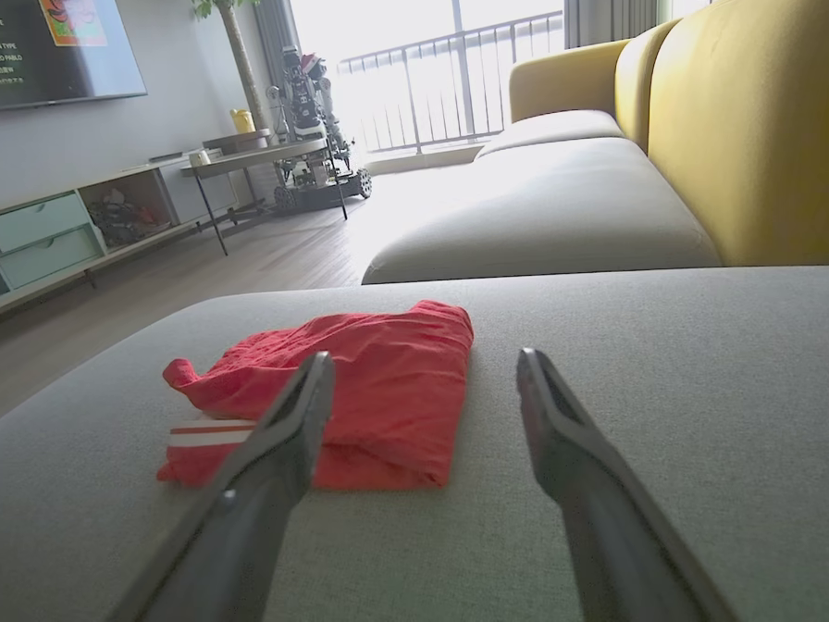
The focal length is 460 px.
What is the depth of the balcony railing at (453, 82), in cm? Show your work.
True size ≈ 78.8 cm
Opposite edges: (443, 36), (467, 141)
Apparent size = sqrt((467 - 443)^2 + (141 - 36)^2) = 108 px
Distance = focal length * true size / apparent size = 460 * 78.8 / 108 = 335.6 cm
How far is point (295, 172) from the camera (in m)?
3.113
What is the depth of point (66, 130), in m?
2.250
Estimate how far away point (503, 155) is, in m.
1.464
